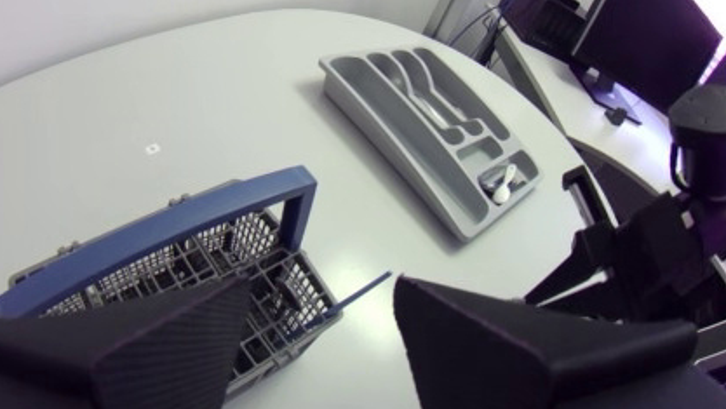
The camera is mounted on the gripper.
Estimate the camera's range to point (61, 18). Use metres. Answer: 0.434 metres
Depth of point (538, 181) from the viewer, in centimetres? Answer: 66.5 centimetres
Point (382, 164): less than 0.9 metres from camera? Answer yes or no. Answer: yes
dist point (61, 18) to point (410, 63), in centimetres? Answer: 63.3 centimetres
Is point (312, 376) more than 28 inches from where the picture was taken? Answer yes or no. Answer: no
